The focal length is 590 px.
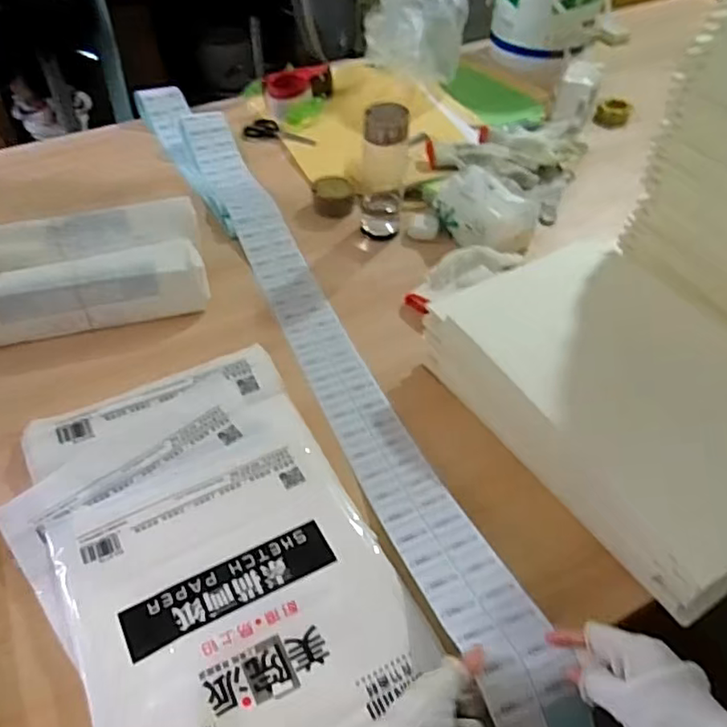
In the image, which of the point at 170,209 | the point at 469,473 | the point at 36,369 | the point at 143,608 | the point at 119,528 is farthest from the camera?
the point at 170,209

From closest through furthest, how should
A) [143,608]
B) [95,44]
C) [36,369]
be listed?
[143,608]
[36,369]
[95,44]

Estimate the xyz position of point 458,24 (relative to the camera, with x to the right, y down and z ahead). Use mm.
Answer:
(169, -617, 1168)

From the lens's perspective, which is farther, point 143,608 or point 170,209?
point 170,209

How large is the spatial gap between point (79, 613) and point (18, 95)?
2275 millimetres

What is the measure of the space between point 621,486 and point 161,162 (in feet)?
3.294

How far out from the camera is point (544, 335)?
693 millimetres

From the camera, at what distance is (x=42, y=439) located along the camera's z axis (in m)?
0.648

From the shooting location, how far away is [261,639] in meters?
0.507

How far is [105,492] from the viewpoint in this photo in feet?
2.029

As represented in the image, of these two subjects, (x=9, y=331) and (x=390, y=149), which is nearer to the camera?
(x=9, y=331)

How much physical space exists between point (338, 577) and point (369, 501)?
0.101 meters

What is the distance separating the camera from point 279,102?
1.201m

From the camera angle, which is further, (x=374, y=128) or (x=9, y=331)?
(x=374, y=128)

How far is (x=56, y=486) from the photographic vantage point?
2.027 ft

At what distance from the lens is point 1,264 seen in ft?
2.704

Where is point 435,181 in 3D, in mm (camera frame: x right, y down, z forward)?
(112, -286, 991)

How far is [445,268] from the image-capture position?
86.3 cm

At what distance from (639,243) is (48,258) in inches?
32.59

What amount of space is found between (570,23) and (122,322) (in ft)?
3.592

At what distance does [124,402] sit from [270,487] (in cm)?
21.5

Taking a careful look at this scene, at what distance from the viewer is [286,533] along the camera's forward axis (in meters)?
0.584

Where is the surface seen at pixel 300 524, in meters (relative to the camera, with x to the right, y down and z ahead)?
(-0.066, 0.166, 0.591)
